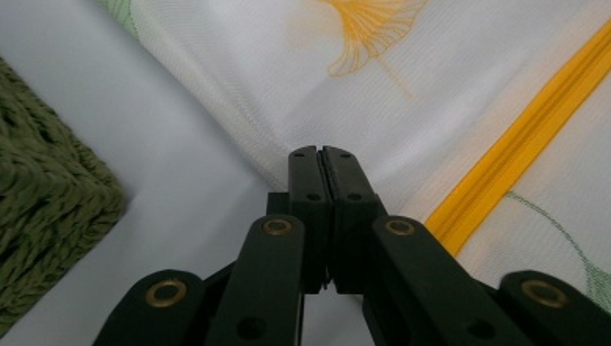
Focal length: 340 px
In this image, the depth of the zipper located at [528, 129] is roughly 12.2 cm.
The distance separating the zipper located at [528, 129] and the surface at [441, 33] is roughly 4.7 cm.
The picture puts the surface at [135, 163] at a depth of 11.8 cm.
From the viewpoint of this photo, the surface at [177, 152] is 11.9 cm away.
